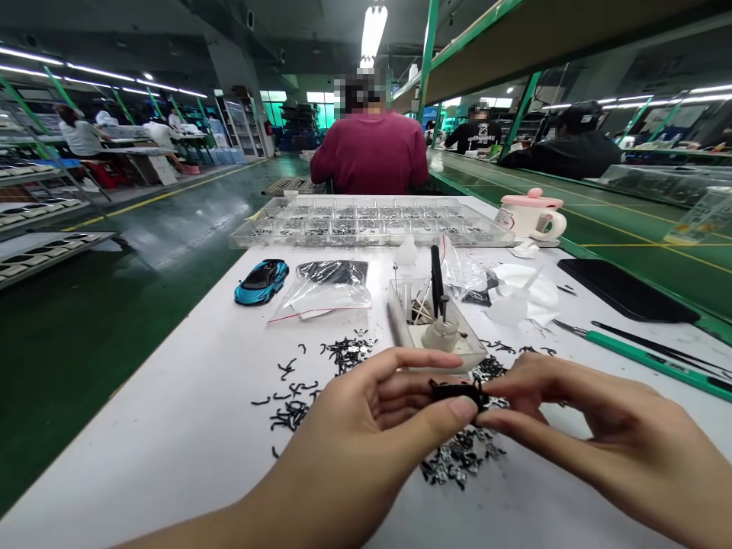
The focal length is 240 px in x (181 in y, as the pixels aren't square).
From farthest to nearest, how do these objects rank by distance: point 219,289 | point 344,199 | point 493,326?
point 344,199
point 219,289
point 493,326

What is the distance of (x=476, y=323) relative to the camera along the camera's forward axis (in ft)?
0.931

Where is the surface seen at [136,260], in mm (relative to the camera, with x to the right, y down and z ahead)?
(-1750, -145, 1869)

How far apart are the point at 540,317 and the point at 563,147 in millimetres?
1673

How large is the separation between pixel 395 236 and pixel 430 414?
1.265 feet

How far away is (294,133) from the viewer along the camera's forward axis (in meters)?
7.206

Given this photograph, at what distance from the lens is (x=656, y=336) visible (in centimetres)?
27.0

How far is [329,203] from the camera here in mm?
644

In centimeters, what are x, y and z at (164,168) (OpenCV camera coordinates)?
(-287.4, -201.4, 349.4)

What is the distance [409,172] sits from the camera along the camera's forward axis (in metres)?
1.081

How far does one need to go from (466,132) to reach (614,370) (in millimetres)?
3138

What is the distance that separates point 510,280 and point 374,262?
201 millimetres

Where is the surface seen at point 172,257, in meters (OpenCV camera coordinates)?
(-1.433, -0.172, 1.817)

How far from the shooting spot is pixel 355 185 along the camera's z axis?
1104 mm

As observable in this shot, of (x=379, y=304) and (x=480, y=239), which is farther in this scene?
(x=480, y=239)

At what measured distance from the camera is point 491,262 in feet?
1.385

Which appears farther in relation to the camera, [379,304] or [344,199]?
[344,199]

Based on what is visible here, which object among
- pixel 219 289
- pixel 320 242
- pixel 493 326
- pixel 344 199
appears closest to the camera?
pixel 493 326

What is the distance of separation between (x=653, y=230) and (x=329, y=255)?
0.811m

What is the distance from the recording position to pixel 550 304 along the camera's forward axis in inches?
11.56

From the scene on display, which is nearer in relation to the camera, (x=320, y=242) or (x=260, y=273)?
(x=260, y=273)

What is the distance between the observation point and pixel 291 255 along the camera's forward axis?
423 millimetres

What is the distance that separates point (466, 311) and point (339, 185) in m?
1.079
